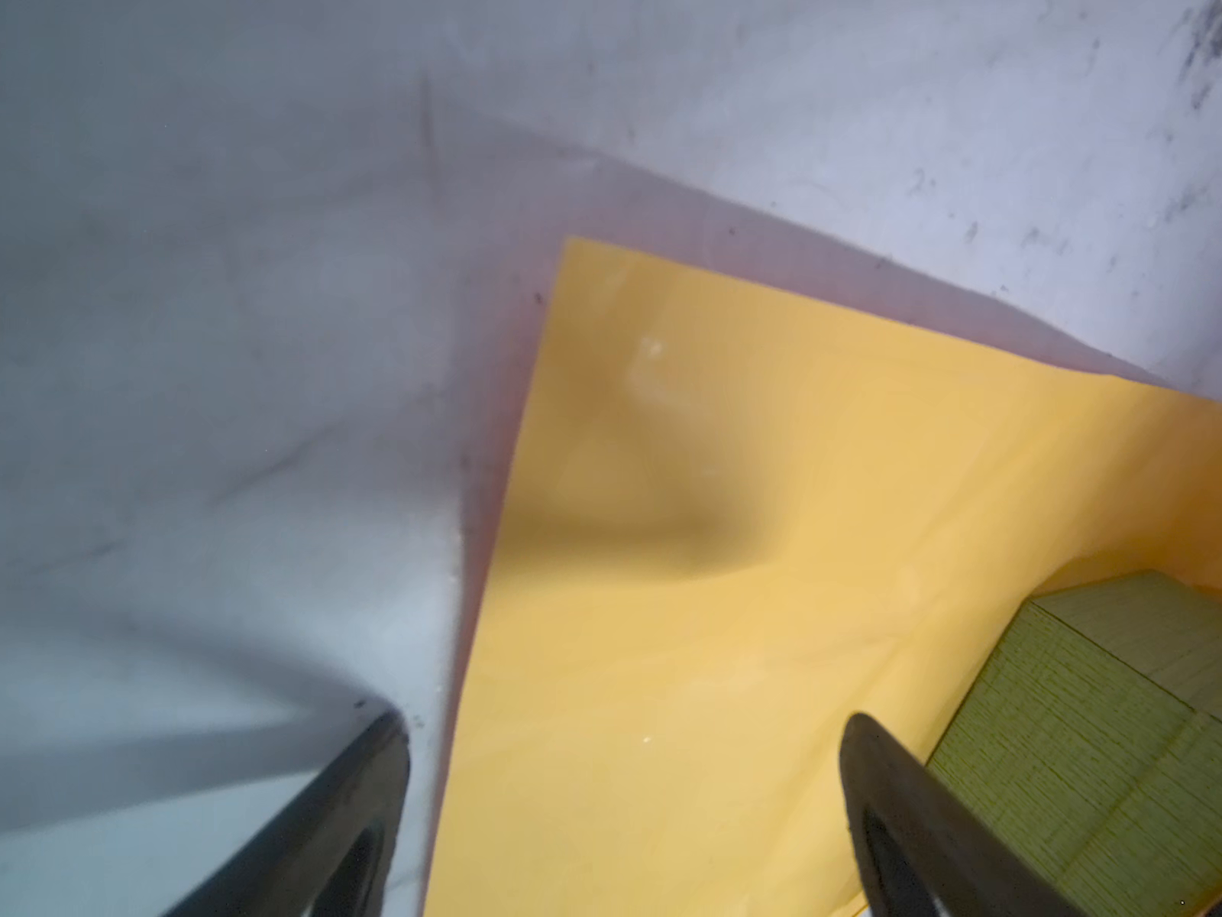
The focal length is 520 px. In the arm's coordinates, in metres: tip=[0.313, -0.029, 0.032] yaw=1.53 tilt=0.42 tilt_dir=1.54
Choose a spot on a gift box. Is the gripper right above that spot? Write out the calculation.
Gift box: at (1148, 713)
Going straight down, the gripper lands at: (598, 673)
Offset right in the picture ≈ 0.173 m
Offset up in the picture ≈ -0.058 m
Picture right, in the arm's axes = (cos(yaw), sin(yaw)) = (cos(1.53), sin(1.53)) = (0.041, 0.999)
Picture up, in the arm's axes = (-sin(yaw), cos(yaw)) = (-0.999, 0.041)
Move = offset right · picture right + offset up · picture up = 0.173 · (0.041, 0.999) + (-0.058) · (-0.999, 0.041) = (0.065, 0.170) m
Target = tip + move = (0.313, -0.029) + (0.065, 0.170) = (0.378, 0.141) m
Length of the move = √(0.065² + 0.170²) = 0.182 m
Lined up (within 0.02 m)? 0.182 ≥ 0.02, so no
